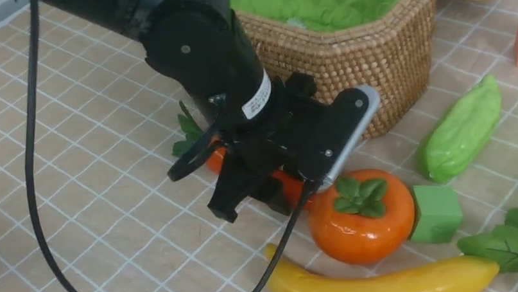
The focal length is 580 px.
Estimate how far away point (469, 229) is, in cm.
51.1
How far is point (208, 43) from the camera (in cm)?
37.8
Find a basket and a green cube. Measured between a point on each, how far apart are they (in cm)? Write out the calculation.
Basket: pixel (374, 54), depth ≈ 51.8 cm
Green cube: pixel (440, 215), depth ≈ 48.3 cm
Difference across the image ≈ 15.0 cm
Depth difference = 51.8 - 48.3 = 3.5 cm
Distance = √(difference across the image² + depth difference²) = √(15.0² + 3.5²) = 15.4 cm
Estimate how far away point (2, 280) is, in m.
0.59
